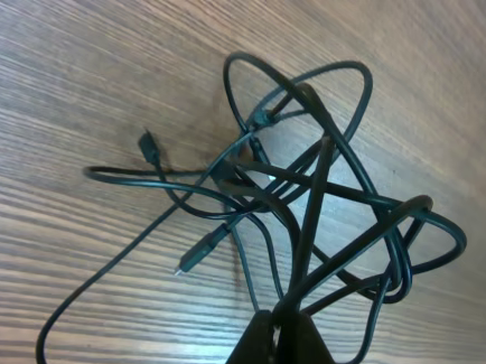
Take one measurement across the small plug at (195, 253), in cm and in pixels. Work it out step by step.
Real size ≈ 5.2 cm
Edge pixels: (175, 273), (226, 226)
Size in pixels = √((226 - 175)² + (273 - 226)²) = 69 px
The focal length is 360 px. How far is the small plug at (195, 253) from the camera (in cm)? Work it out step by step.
Depth = focal length × real size / size in pixels = 360 × 5.2 / 69 = 27.1 cm
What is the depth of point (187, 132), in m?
0.24
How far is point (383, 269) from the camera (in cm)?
39.8
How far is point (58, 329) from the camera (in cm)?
24.5
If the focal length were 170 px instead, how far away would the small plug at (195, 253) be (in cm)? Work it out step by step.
Depth = focal length × real size / size in pixels = 170 × 5.2 / 69 = 12.8 cm
